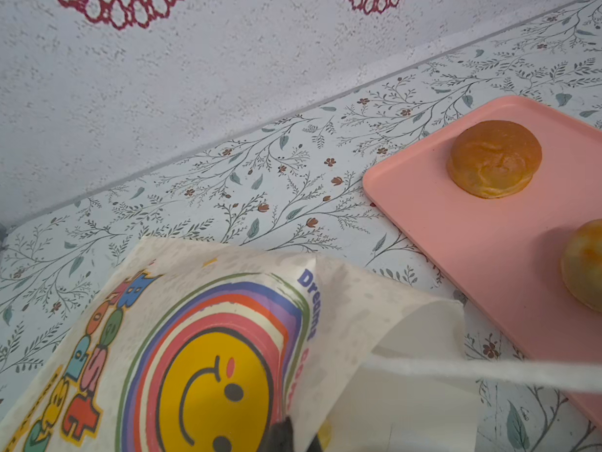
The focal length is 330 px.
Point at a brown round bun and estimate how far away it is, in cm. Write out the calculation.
Position in the image: (494, 163)
Edges: (476, 195), (512, 122)
Size in pixels = √((512 − 476)² + (195 − 122)²) = 81 px
Physical size ≈ 8.7 cm
Distance from the camera = focal length × physical size / size in pixels = 330 × 8.7 / 81 = 35.4 cm
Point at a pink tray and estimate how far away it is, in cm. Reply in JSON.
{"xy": [517, 287], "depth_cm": 31.2}
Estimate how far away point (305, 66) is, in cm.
56.1
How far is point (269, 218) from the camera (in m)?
0.434
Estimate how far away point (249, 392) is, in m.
0.115
